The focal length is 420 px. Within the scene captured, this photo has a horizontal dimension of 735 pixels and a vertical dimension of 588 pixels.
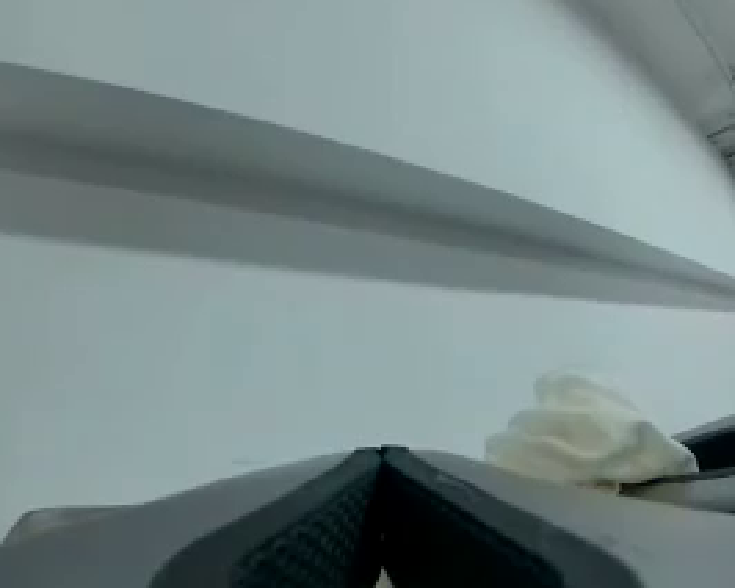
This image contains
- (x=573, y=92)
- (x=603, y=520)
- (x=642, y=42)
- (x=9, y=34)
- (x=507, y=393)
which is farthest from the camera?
(x=642, y=42)

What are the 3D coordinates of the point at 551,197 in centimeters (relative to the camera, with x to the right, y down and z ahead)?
(41.3, -21.2, 87.2)

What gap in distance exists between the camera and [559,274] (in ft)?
3.611

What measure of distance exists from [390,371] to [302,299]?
0.198m

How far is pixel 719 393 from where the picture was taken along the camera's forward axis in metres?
1.731

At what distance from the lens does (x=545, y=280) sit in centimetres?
105.3

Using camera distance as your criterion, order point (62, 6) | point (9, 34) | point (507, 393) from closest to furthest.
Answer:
point (9, 34) < point (62, 6) < point (507, 393)

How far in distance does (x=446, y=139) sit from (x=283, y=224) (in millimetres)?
331

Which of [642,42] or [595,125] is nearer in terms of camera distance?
[595,125]

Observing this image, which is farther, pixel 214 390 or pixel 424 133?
pixel 424 133

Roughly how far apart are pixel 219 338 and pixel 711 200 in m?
2.909

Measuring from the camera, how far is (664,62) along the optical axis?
2286 mm

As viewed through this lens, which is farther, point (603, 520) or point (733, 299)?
point (733, 299)

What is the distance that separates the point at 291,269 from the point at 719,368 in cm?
234.1

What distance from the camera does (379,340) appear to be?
71.9cm

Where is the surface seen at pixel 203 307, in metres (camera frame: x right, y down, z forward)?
(-0.232, 0.022, 0.570)

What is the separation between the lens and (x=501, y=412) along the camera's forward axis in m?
0.834

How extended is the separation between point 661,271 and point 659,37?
177.6 centimetres

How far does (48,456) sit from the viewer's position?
1.363 ft

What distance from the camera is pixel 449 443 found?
29.18 inches

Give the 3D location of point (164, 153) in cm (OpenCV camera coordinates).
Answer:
(-30.1, -20.4, 55.9)

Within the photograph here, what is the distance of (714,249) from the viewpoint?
176.3 centimetres

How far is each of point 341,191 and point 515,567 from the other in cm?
70.4
